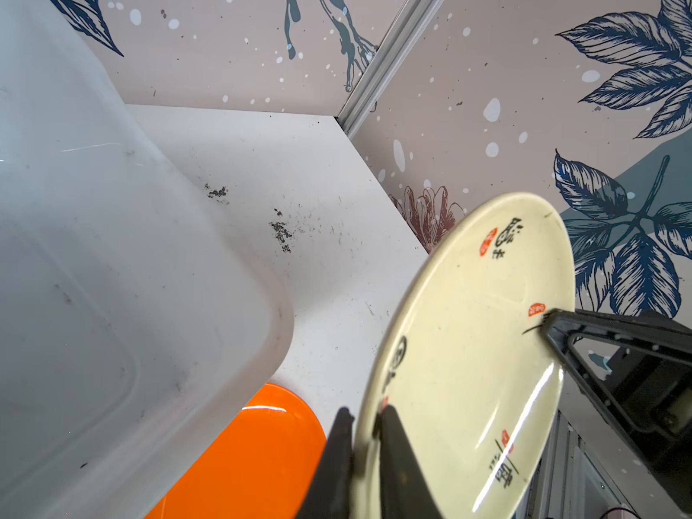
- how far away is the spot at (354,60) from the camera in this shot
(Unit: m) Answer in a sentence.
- From the look of it, the spot at (354,60) is 0.562 m from the camera.
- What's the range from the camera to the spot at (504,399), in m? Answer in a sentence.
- From the viewpoint of this photo, the spot at (504,399) is 0.153 m away.
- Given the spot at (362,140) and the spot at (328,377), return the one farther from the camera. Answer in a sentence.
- Out of the spot at (362,140) and the spot at (328,377), the one further from the camera is the spot at (362,140).
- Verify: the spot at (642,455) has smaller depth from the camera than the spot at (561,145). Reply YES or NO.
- YES
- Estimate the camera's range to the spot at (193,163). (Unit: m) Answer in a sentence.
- From the look of it, the spot at (193,163) is 0.386 m from the camera.
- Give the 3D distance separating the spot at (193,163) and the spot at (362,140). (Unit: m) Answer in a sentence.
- Measured in 3D, the distance from the spot at (193,163) to the spot at (362,140) is 0.415 m.
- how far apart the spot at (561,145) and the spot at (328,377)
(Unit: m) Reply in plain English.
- Straight-line distance, the spot at (561,145) to the spot at (328,377): 0.475 m.
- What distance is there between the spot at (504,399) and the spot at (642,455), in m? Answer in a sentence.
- From the spot at (504,399) to the spot at (642,455) it is 0.069 m.
